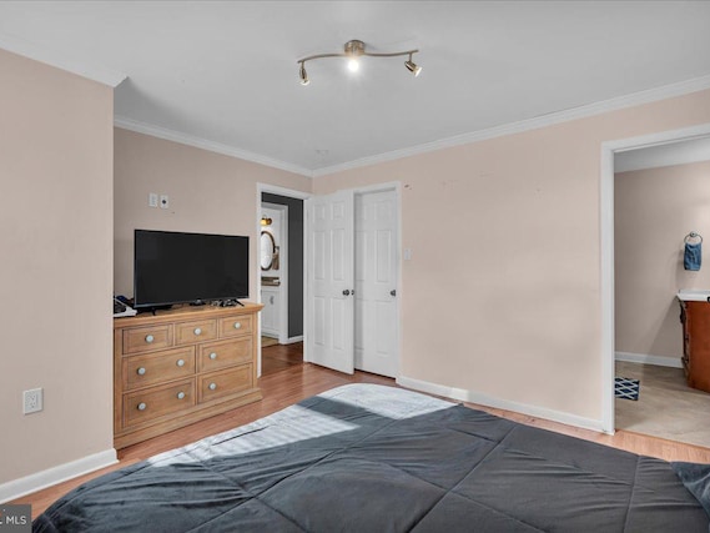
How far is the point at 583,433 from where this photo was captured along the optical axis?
9.33 ft

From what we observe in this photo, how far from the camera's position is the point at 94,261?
2.28 meters

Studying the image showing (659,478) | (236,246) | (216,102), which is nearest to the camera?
(659,478)

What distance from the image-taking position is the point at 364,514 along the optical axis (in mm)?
917

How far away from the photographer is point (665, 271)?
4.76 m

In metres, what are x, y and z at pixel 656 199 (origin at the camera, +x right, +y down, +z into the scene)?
(3.79, -0.85, 4.82)

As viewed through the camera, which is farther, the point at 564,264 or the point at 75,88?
the point at 564,264

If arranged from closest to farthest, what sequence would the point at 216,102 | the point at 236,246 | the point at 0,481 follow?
the point at 0,481 → the point at 216,102 → the point at 236,246

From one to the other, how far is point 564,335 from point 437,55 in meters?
2.28

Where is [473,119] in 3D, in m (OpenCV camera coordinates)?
(0.98, -1.22, 3.13)

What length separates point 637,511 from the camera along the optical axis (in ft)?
3.10

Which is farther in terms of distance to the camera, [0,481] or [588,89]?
[588,89]

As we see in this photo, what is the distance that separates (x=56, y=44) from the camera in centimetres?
203

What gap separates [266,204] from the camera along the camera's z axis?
19.1 feet

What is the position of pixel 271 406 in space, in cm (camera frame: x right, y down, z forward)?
(-75, 125, 334)

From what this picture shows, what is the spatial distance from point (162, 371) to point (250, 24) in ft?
7.84

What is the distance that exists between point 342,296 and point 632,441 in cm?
284

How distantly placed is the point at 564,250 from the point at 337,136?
2.19 m

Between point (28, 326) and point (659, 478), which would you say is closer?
point (659, 478)

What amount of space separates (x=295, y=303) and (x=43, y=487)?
13.2ft

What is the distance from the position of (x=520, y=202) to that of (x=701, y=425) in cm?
220

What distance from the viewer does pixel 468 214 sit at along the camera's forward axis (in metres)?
3.52

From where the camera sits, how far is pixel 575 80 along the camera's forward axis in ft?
8.21
